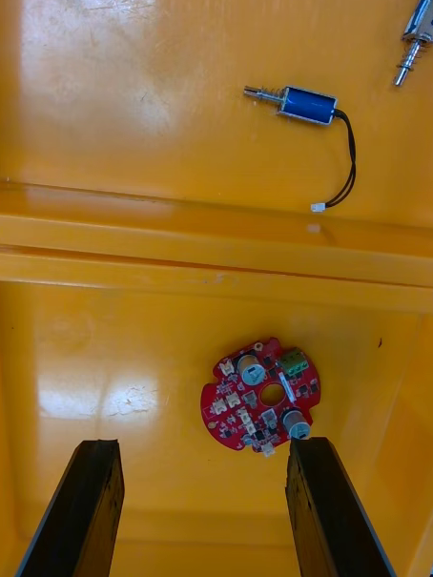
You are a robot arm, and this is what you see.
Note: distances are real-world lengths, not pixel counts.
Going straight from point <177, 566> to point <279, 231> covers 312 mm.
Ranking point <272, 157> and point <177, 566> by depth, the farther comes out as point <177, 566>.
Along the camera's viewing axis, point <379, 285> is 192 mm out.
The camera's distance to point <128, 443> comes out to 300 mm.
